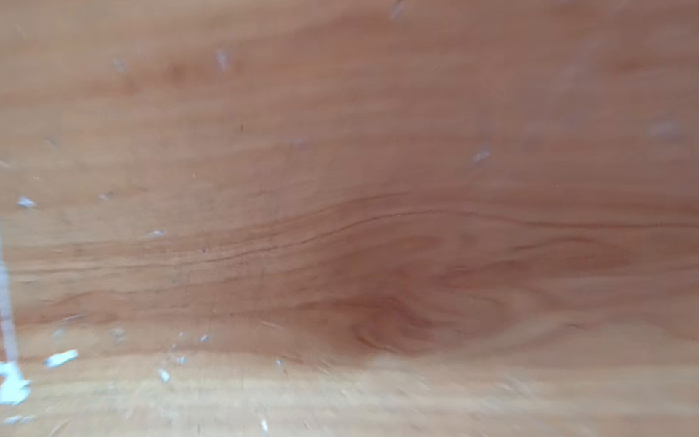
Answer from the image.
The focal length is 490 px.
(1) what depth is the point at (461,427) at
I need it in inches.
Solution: 6.3
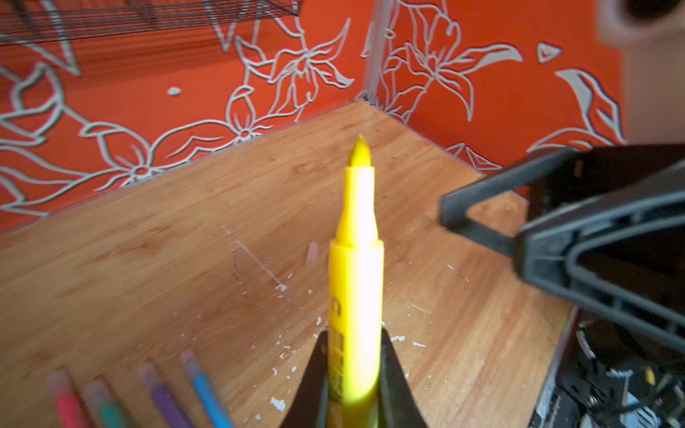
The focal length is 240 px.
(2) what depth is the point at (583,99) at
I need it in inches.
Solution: 19.3
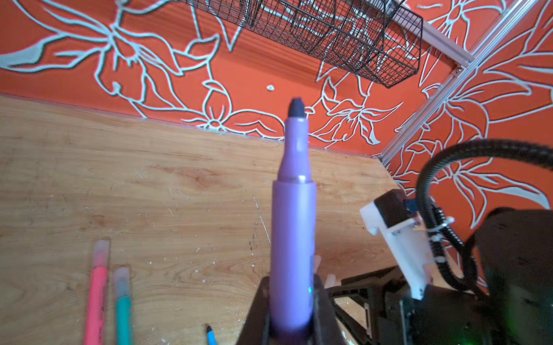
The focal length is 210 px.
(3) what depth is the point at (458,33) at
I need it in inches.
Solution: 21.8
